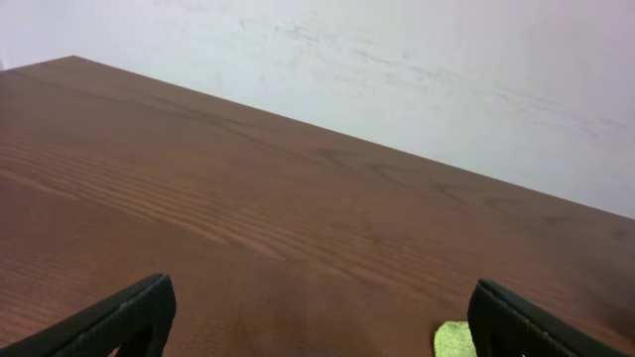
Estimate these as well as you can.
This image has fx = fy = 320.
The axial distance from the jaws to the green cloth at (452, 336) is 0.130 m.
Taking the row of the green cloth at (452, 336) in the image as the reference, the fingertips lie above it.
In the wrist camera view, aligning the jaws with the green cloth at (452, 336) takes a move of 0.122 m right and 0.187 m down.
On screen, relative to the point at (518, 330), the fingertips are higher.
